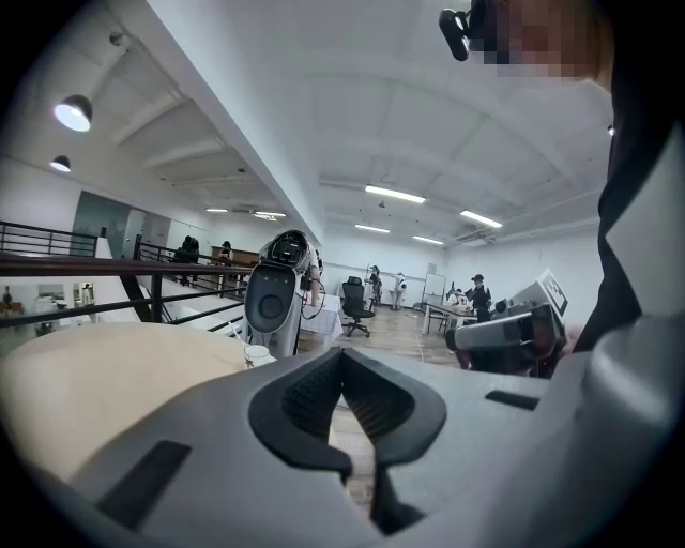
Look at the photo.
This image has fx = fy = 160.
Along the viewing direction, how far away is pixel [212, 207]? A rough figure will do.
The camera is separated from pixel [212, 207] by 537cm.
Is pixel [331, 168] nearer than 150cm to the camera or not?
no
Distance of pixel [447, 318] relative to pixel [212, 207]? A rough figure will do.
The Euclidean distance from pixel [212, 207] to pixel [447, 318] measures 926cm.
